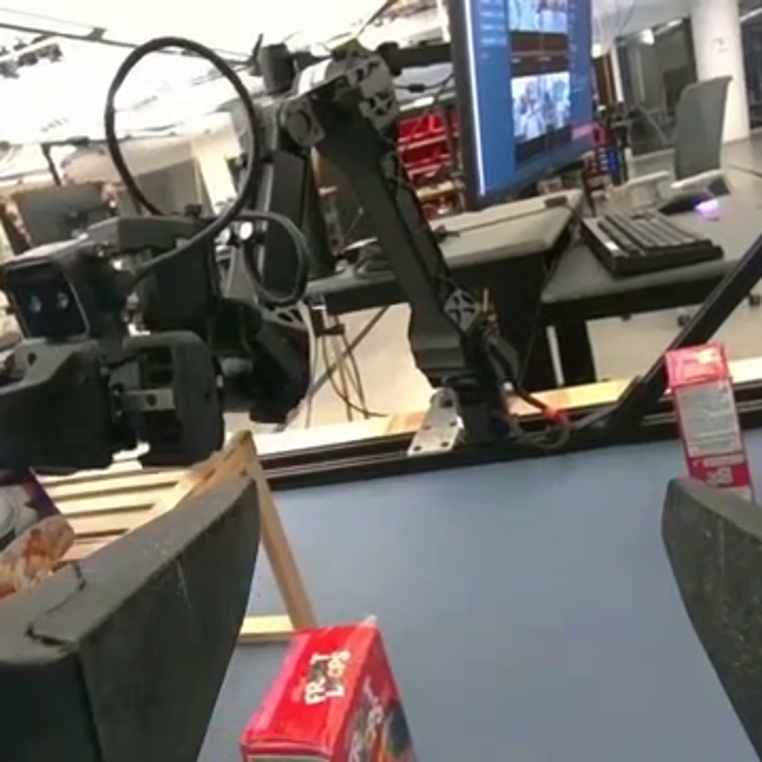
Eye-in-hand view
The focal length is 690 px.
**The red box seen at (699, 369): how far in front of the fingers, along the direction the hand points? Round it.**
38 centimetres

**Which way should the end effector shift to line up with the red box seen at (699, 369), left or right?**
Right

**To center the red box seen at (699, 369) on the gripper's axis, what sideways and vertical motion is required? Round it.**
21 centimetres to the right, 10 centimetres down

